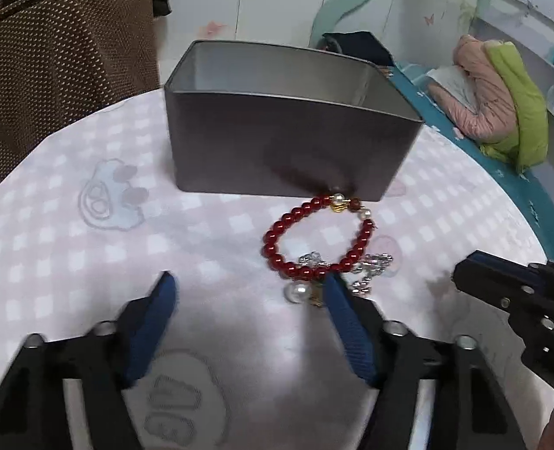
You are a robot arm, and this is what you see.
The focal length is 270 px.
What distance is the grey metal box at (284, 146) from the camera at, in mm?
135
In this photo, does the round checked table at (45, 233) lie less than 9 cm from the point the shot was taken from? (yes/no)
no
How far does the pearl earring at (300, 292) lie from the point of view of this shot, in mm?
128
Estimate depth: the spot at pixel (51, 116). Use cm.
37.4
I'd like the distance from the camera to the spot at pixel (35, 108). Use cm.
35.4
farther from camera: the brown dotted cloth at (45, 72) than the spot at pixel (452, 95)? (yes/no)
no
